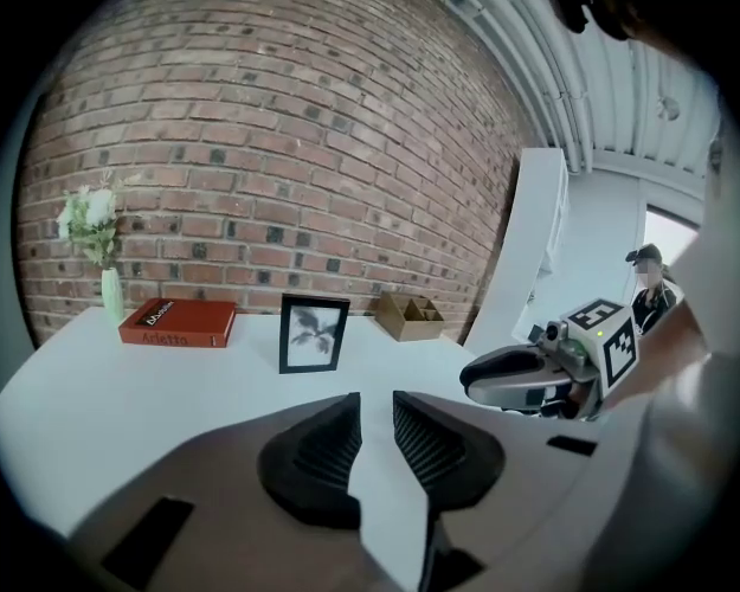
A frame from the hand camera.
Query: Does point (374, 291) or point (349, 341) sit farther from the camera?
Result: Point (374, 291)
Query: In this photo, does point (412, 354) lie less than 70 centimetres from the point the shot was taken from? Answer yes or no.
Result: Yes
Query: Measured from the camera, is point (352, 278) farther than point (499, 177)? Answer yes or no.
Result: No
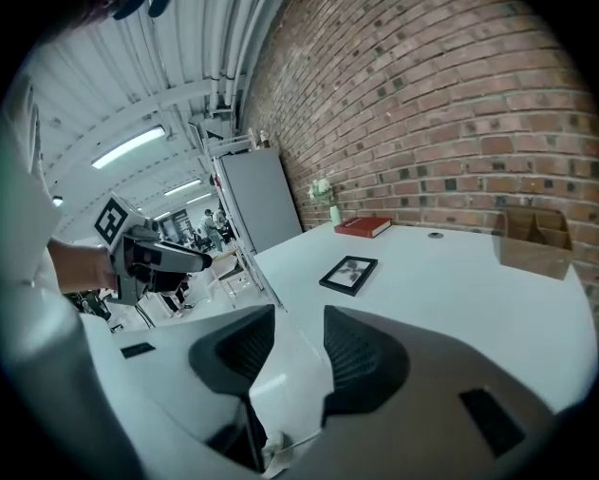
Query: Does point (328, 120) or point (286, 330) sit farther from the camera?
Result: Point (286, 330)
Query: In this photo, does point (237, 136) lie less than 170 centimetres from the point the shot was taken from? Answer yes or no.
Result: No
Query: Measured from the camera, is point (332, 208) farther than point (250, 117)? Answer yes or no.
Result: No
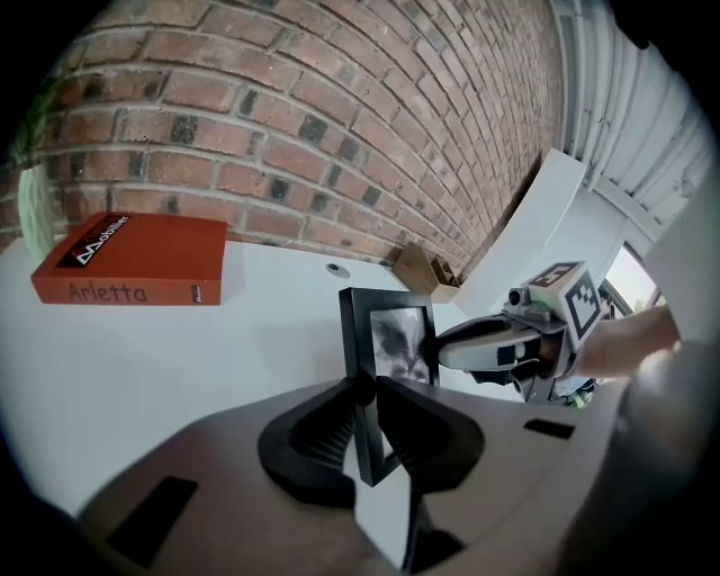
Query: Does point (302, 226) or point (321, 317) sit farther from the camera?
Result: Point (302, 226)
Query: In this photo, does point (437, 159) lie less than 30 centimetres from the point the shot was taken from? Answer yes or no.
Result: No
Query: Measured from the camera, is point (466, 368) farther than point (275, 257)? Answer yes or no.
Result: No
